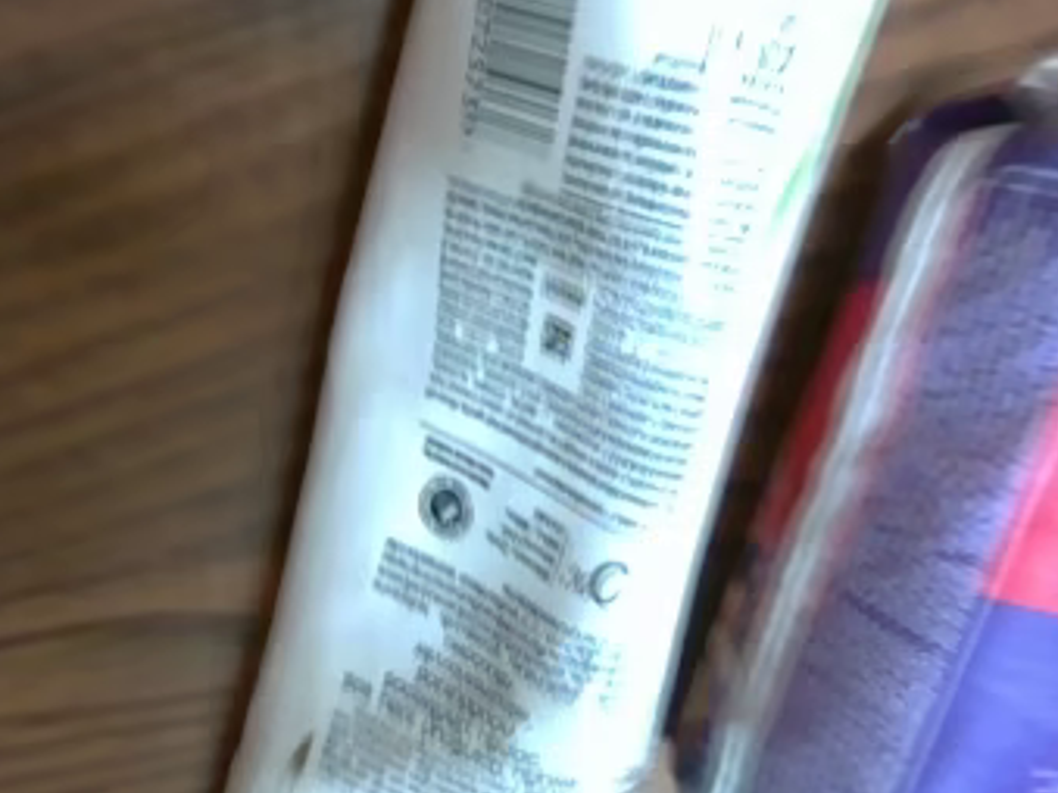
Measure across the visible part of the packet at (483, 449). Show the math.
Physical size ≈ 5.5 cm
Edge pixels: (321, 406), (713, 511)
Size in pixels = √((713 - 321)² + (511 - 406)²) = 406 px
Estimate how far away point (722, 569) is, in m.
0.170
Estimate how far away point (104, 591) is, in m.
0.155
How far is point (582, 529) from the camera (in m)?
0.129
